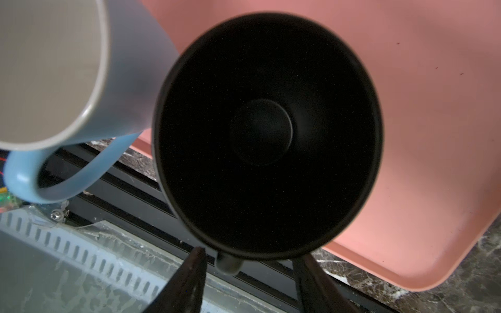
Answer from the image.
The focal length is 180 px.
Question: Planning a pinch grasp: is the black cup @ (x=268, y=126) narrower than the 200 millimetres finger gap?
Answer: Yes.

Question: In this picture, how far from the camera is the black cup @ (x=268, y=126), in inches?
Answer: 6.1 inches.

